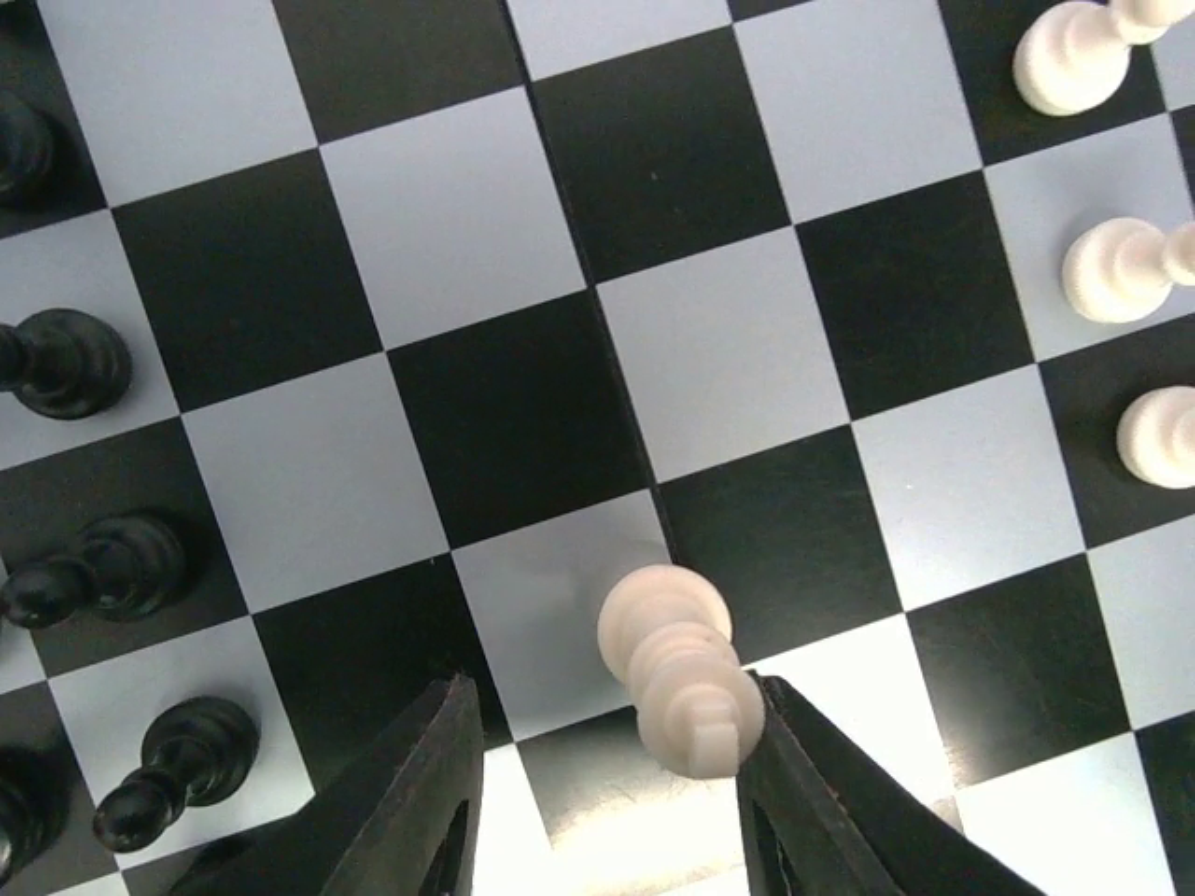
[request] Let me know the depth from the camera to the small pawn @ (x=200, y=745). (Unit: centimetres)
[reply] It's roughly 10 centimetres from the lens.
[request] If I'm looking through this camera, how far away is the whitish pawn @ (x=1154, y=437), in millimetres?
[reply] Somewhere near 111 millimetres.
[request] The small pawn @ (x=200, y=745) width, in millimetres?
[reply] It's about 12 millimetres across.
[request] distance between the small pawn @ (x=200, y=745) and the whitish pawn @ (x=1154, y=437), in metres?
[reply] I'd say 0.15 metres.
